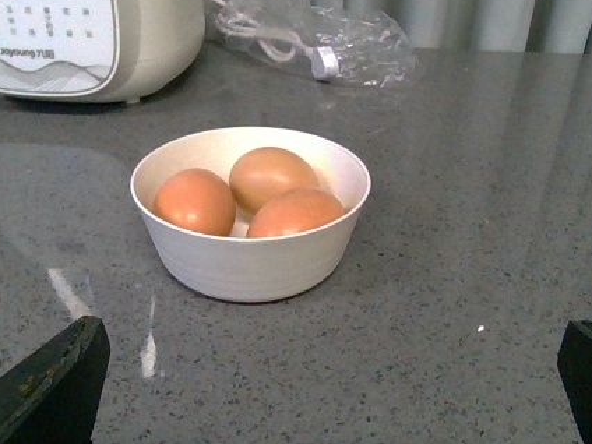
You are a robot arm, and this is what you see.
What distance is the white bowl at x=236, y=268 from the robot's fingertips?
=> Around 0.143 metres.
Determine how far the end effector tips are from the top egg at x=264, y=173.
=> Around 0.198 metres.
